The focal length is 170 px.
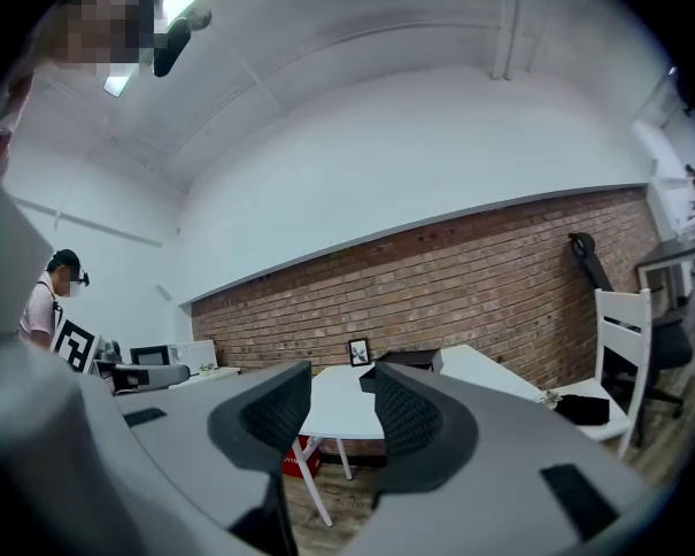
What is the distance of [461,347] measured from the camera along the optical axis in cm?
75.7

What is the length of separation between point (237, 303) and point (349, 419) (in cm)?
129.8

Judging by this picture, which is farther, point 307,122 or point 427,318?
point 307,122

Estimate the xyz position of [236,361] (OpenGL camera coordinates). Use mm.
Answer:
(-929, -696, -1208)

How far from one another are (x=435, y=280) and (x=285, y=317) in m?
0.970

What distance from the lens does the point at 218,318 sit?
134.8 centimetres

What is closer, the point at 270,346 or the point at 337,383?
the point at 337,383

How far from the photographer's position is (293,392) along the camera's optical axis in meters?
0.085

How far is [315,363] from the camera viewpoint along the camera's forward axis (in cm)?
100.8

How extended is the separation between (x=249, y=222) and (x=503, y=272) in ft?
5.602

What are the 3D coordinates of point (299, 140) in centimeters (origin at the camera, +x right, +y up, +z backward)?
(-39.4, 114.6, -119.7)

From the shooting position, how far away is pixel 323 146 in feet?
3.617

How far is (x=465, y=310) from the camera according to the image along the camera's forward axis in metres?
0.811

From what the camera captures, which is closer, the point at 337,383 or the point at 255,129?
the point at 337,383

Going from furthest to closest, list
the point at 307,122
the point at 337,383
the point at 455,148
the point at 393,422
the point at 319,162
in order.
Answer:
1. the point at 307,122
2. the point at 319,162
3. the point at 455,148
4. the point at 337,383
5. the point at 393,422

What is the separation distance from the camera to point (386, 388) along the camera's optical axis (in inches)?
3.61

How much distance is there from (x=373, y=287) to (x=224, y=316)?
4.333 ft

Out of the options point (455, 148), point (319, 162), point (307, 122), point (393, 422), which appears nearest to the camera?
point (393, 422)

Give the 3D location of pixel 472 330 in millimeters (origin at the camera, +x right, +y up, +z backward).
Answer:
(661, -272, -782)

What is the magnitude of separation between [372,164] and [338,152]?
0.970 ft

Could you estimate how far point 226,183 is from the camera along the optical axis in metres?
1.425

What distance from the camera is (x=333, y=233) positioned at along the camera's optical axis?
0.956 m

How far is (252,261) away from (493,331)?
1541 mm
